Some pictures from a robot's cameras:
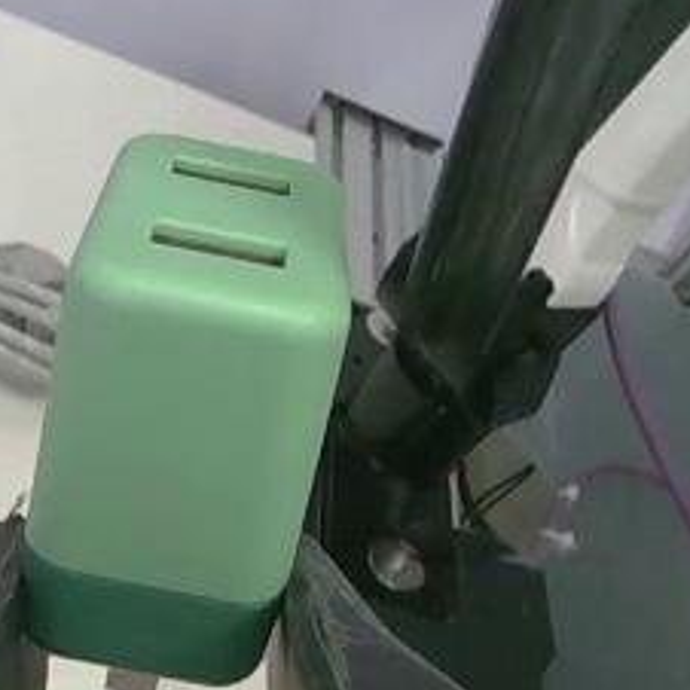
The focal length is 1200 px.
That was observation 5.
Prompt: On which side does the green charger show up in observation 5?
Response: left

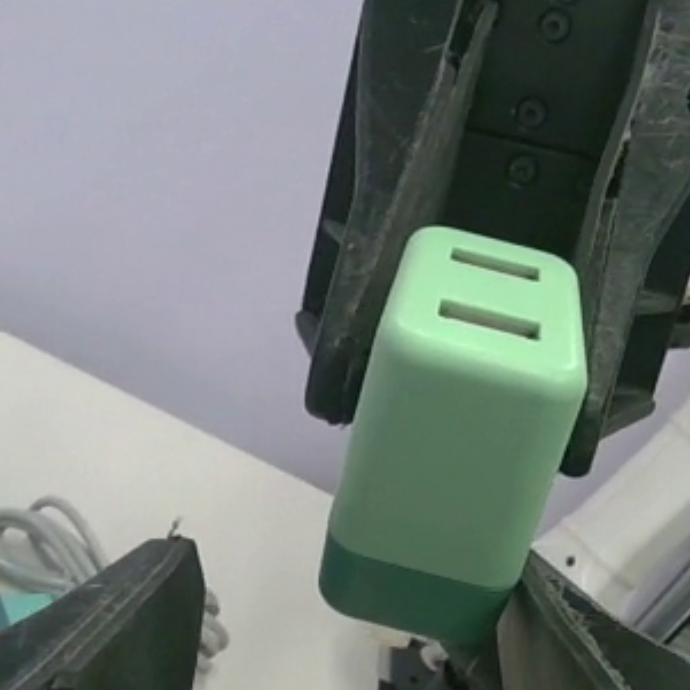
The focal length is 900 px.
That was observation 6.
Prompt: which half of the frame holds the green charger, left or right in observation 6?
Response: right

